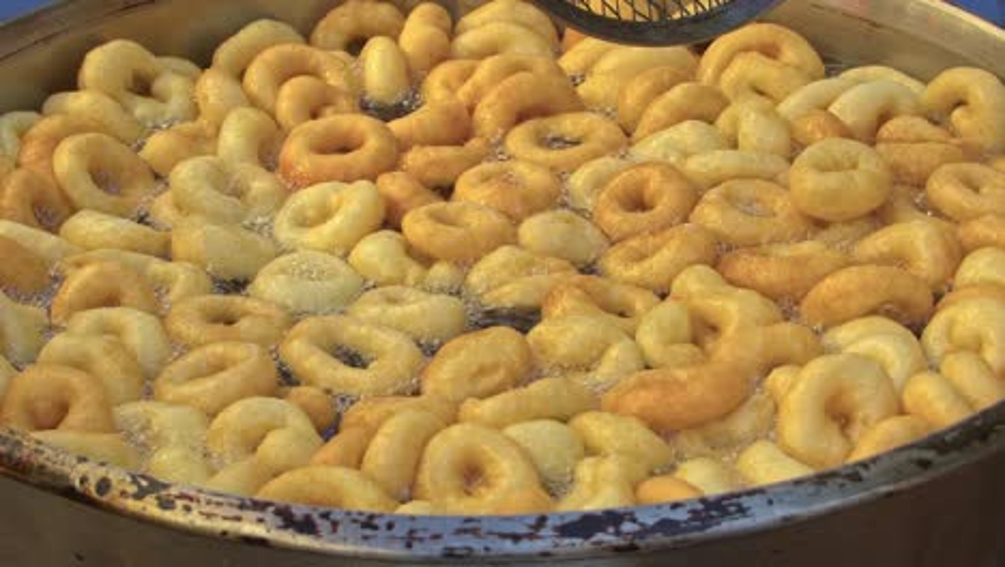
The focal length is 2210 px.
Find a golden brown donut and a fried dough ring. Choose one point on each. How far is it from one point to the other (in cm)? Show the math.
Golden brown donut: at (679, 394), depth ~ 125.0 cm
Fried dough ring: at (351, 338), depth ~ 133.9 cm
Difference across the image ~ 19.4 cm
Depth difference = 133.9 - 125.0 = 8.9 cm
Distance = sqrt(difference across the image**2 + depth difference**2) = sqrt(19.4**2 + 8.9**2) = 21.3 cm
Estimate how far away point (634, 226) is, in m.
1.421
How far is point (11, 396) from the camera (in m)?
1.265
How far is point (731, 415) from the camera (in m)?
1.266
